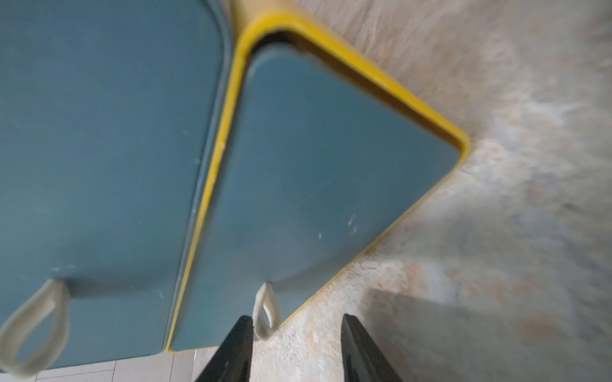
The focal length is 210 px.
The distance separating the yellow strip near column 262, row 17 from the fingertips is 9.9 cm.
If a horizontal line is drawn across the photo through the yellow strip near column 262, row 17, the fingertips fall below it.
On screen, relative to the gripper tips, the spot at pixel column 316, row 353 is lower.
